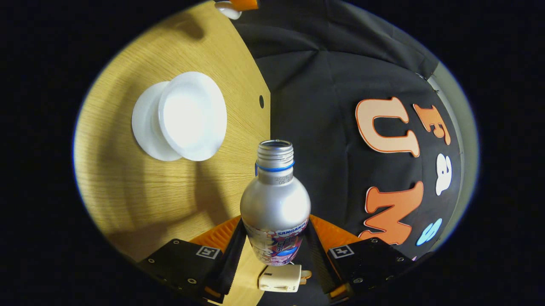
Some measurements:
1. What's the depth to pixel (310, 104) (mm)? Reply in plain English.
The distance between the lens and pixel (310, 104) is 538mm.
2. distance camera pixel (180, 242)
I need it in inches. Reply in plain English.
The camera sees pixel (180, 242) at a depth of 2.4in.
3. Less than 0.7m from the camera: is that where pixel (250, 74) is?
yes
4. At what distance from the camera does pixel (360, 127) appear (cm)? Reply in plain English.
From the lens, pixel (360, 127) is about 45.3cm away.
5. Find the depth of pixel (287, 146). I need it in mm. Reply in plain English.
Pixel (287, 146) lies at roughly 87mm from the camera.
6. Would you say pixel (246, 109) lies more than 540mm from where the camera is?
no
